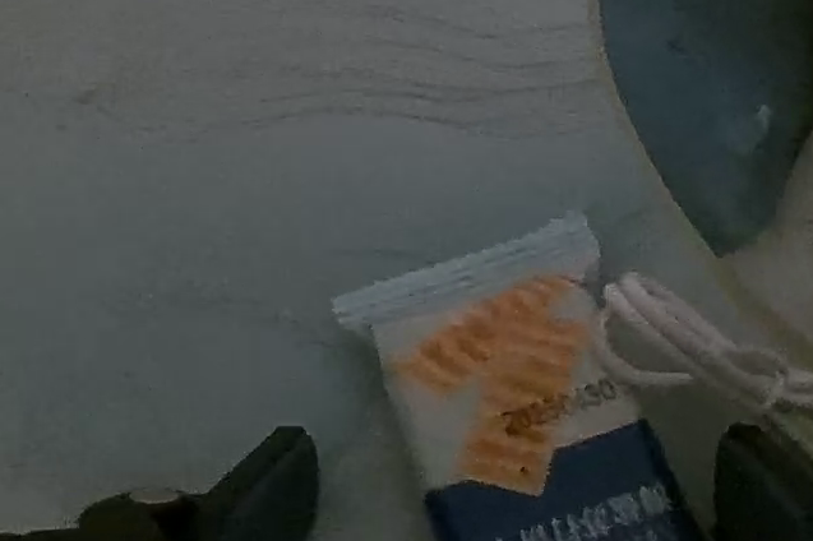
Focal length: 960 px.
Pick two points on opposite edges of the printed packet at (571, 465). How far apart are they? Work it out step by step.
Real size ~ 4.0 cm
Endpoints: (428, 519), (653, 435)
Apparent size = sqrt((653 - 428)**2 + (519 - 435)**2) = 240 px
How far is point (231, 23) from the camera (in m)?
0.225
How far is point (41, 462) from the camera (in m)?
0.166
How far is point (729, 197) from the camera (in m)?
0.200
